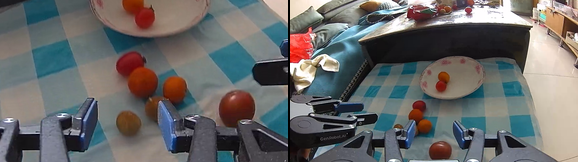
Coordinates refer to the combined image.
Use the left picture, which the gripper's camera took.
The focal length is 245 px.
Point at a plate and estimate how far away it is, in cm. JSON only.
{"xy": [192, 23], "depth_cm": 32.2}
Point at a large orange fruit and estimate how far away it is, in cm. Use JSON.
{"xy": [142, 81], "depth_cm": 26.4}
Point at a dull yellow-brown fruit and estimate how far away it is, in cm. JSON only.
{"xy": [128, 123], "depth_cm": 23.7}
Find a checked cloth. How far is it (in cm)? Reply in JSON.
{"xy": [47, 56], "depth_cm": 32.5}
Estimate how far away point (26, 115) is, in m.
0.26
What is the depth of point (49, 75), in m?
0.30
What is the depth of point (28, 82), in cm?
29.4
